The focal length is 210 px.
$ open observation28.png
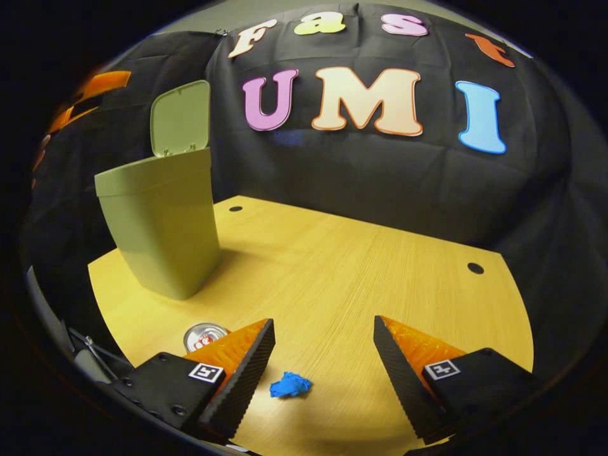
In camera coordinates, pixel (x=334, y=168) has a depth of 27.5 inches.
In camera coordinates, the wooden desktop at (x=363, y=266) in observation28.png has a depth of 18.3 inches.
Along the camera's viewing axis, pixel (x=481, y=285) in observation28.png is 14.3 inches out.
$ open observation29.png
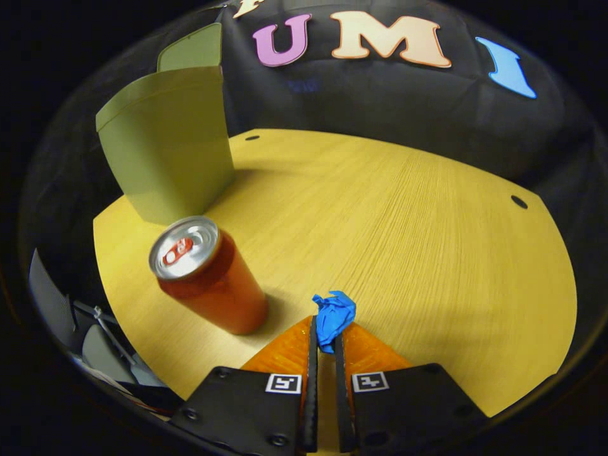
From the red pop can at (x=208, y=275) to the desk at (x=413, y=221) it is 11.4 inches.
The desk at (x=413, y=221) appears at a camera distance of 11.3 inches.
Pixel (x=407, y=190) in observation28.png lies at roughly 23.9 inches from the camera.
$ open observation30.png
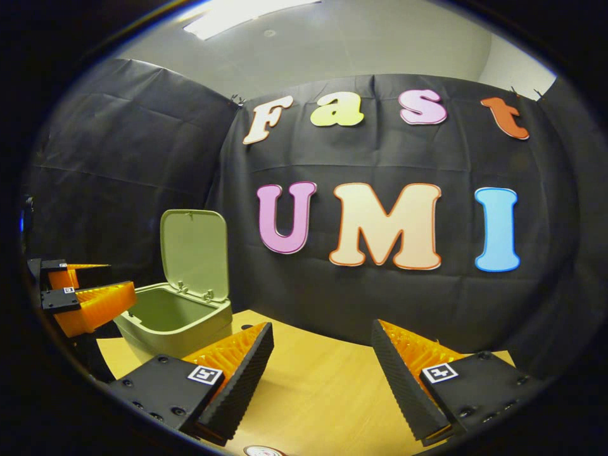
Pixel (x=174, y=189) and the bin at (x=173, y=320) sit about 29.3 inches from each other.
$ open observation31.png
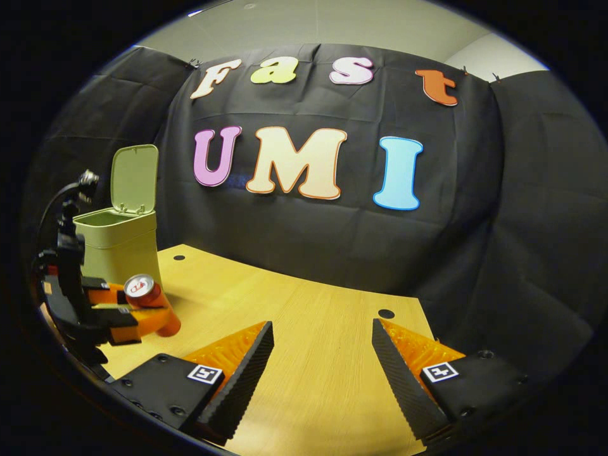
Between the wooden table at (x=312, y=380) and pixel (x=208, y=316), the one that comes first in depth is the wooden table at (x=312, y=380).
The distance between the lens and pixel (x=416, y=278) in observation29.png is 8.2 inches.
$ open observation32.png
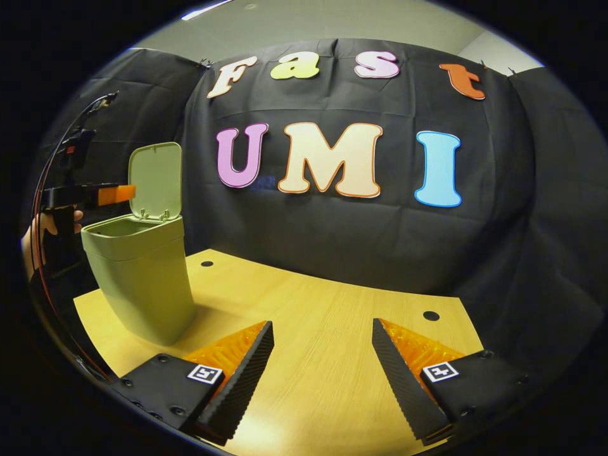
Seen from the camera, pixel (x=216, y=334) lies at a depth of 15.5 inches.
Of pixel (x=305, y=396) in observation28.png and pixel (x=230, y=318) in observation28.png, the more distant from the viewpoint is pixel (x=230, y=318) in observation28.png.
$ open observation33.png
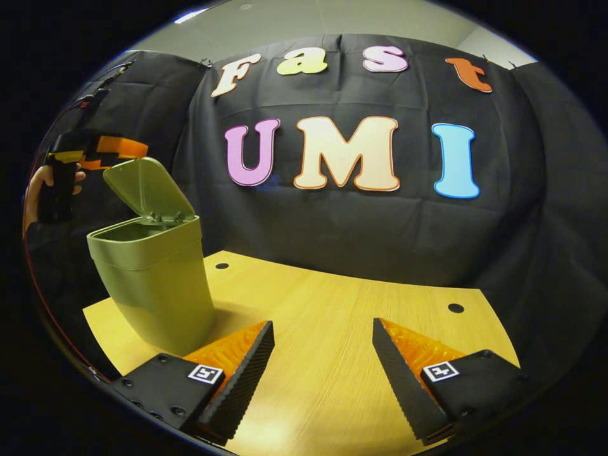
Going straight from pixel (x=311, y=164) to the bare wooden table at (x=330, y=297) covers 19.9 inches.
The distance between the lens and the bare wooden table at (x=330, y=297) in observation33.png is 22.8 inches.
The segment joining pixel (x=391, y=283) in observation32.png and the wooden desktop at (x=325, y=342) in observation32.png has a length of 15.6 inches.
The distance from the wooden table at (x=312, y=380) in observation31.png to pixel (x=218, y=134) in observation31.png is 40.2 inches.
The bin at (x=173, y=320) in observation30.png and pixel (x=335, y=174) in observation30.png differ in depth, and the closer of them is the bin at (x=173, y=320) in observation30.png.
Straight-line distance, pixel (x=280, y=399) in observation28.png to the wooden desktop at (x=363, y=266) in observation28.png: 14.6 inches.
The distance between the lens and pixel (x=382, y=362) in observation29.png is 3.0 inches.
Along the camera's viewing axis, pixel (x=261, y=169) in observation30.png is 34.7 inches out.
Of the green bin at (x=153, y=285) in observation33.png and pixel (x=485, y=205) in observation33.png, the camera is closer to the green bin at (x=153, y=285) in observation33.png.
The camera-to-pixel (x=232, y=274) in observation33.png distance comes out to 28.2 inches.
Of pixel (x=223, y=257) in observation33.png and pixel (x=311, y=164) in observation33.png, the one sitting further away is pixel (x=223, y=257) in observation33.png.
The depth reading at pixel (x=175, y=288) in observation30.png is 14.2 inches.
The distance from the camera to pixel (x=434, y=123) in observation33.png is 20.4 inches.
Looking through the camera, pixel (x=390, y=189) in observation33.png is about 24.4 inches away.
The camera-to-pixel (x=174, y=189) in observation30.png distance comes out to 33.4 inches.
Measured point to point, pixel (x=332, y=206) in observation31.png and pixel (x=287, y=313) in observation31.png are 16.8 inches apart.
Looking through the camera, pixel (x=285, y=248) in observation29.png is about 10.4 inches away.
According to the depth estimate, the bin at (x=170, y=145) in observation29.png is 8.7 inches from the camera.
